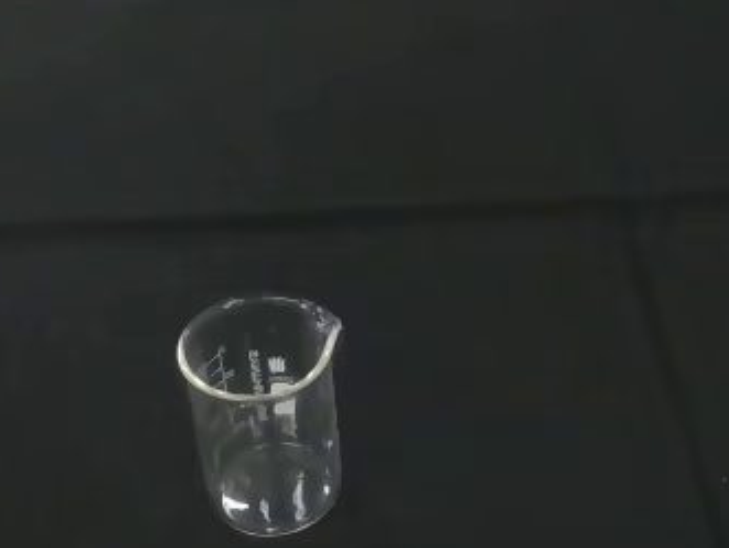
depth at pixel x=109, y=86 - 36.2 in
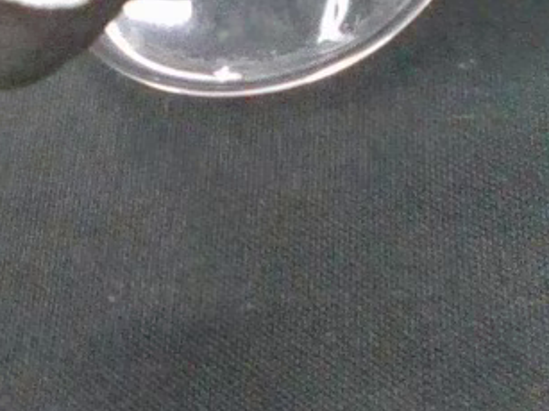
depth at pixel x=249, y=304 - 5.4 in
